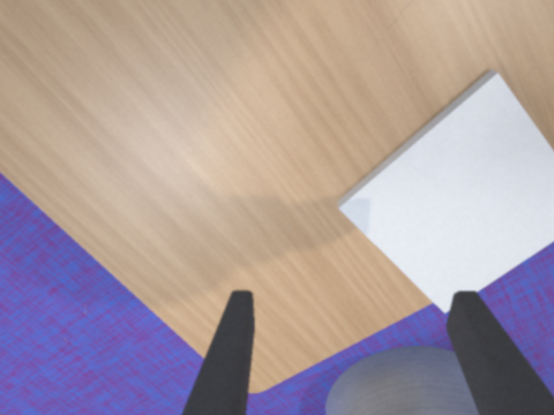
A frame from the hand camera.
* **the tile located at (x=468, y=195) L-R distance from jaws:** Right by 2.1 inches.
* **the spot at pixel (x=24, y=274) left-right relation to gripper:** Left.
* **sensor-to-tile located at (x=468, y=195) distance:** 7.7 inches.
